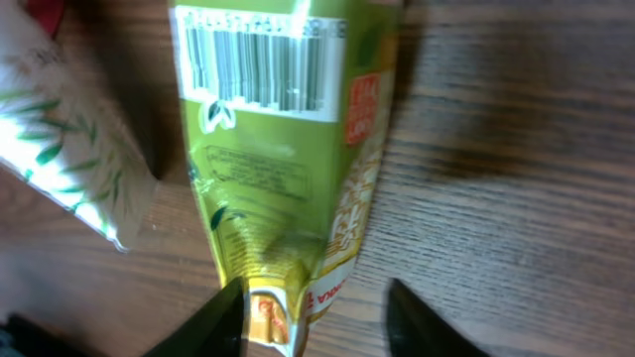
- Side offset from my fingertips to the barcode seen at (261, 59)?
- 1.0 cm to the left
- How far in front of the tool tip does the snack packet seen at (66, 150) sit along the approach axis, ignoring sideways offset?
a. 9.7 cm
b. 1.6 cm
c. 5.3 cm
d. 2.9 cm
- d
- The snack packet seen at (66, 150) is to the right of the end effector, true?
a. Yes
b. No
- b
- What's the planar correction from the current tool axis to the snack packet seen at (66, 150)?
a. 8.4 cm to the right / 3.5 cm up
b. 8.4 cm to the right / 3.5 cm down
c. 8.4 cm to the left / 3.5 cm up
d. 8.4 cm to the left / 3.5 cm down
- c
